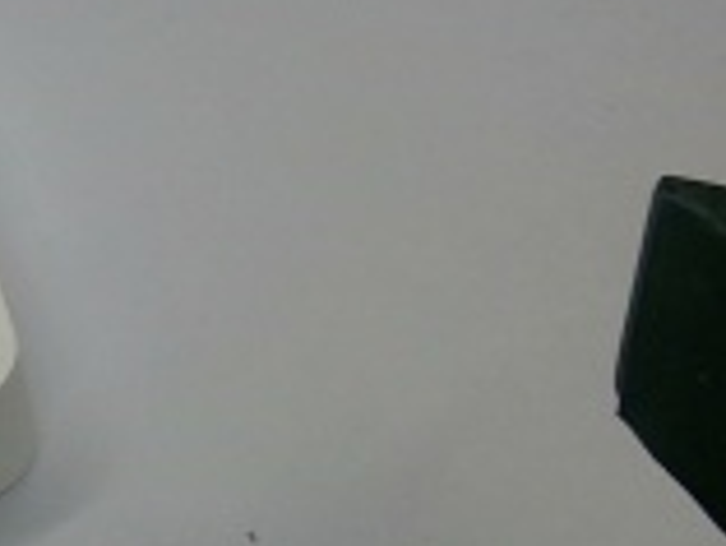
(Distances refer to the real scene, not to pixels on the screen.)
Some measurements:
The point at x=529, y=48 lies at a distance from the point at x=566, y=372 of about 14 centimetres.
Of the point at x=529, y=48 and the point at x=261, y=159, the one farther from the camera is the point at x=529, y=48.
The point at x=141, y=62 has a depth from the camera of 32 centimetres.
